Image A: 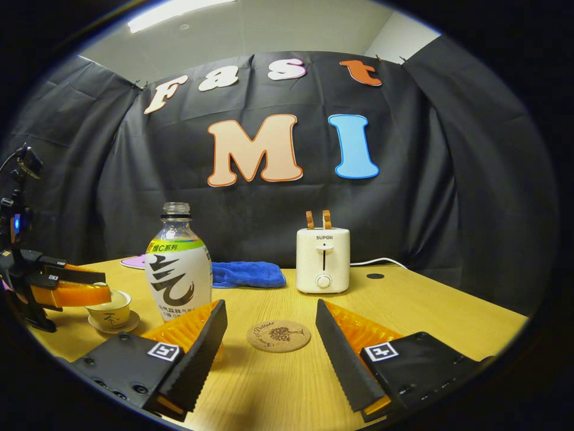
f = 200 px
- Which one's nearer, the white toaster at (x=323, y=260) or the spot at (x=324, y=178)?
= white toaster at (x=323, y=260)
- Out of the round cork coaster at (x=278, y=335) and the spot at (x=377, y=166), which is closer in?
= round cork coaster at (x=278, y=335)
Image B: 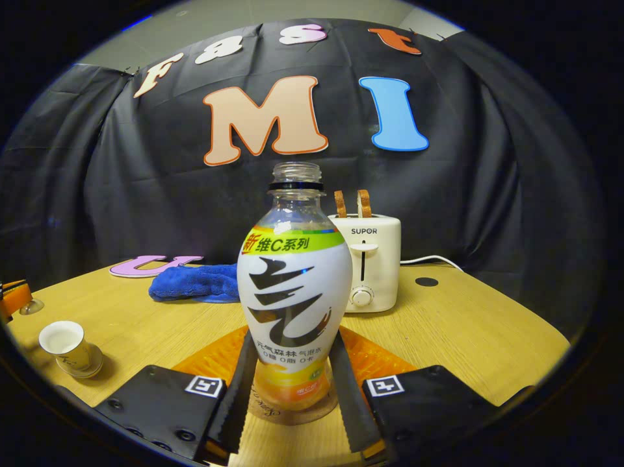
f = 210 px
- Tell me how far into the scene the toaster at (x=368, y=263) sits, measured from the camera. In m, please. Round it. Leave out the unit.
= 0.29
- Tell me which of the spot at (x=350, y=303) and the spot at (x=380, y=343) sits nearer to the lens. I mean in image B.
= spot at (x=380, y=343)
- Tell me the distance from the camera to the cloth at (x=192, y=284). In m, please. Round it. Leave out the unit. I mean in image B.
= 0.33
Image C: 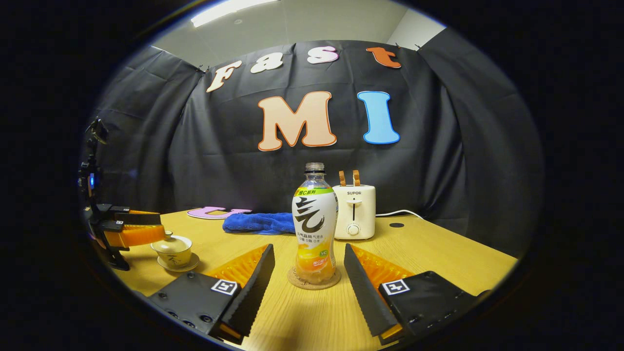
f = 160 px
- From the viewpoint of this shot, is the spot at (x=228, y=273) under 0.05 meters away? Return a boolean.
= False
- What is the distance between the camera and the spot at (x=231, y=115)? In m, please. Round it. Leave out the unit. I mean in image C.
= 0.79
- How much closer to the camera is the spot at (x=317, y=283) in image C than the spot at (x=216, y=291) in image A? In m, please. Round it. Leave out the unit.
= 0.22
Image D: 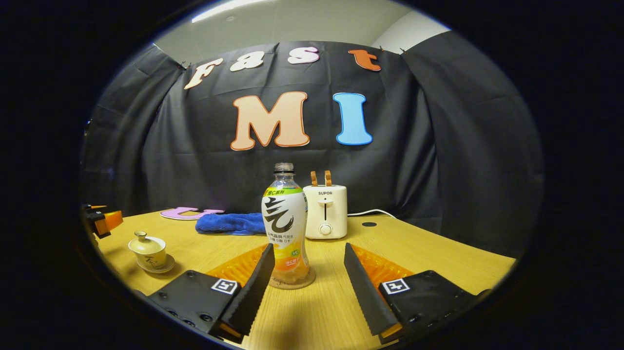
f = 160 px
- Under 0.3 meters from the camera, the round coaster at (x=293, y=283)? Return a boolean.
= True
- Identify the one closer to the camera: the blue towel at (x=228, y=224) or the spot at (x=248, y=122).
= blue towel at (x=228, y=224)
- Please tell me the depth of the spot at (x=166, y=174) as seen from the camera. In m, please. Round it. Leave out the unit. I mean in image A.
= 0.77
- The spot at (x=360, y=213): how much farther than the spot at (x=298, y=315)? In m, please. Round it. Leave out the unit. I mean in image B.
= 0.31
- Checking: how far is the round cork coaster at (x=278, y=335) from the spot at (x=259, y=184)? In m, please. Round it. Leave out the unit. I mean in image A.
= 0.60
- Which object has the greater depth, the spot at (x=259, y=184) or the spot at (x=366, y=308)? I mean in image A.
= spot at (x=259, y=184)
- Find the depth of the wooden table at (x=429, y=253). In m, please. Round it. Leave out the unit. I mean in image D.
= 0.23
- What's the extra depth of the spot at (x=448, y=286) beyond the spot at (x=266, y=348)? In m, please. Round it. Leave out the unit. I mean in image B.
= 0.28
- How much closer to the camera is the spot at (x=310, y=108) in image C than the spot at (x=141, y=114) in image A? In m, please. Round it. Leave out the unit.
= 0.15
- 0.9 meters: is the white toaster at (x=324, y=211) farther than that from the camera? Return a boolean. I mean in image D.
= False
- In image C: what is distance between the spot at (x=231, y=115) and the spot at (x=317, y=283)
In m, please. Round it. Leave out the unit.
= 1.00
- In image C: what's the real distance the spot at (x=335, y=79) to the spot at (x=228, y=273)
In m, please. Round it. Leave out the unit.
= 0.91
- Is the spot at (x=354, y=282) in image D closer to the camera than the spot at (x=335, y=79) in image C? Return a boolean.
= True
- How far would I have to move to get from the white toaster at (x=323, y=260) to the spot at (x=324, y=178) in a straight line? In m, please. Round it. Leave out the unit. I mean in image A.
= 0.39
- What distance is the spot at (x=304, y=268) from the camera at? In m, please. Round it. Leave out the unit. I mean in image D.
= 0.20
